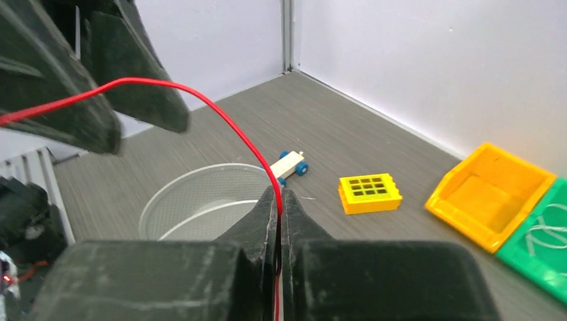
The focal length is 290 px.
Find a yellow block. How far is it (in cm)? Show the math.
Location: (369, 193)
Opposite edges: (368, 175), (372, 211)
Span in the image = sqrt((372 - 368)^2 + (211 - 175)^2) = 36 px
Physical span: about 6.8 cm
Depth = focal length * physical span / span in the image = 290 * 6.8 / 36 = 54.8 cm
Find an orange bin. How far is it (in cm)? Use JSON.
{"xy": [485, 197], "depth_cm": 54.4}
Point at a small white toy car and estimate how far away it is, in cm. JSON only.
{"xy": [290, 165], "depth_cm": 58.2}
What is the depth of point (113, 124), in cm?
11.4
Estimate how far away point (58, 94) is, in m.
0.11
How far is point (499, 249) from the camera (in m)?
0.43
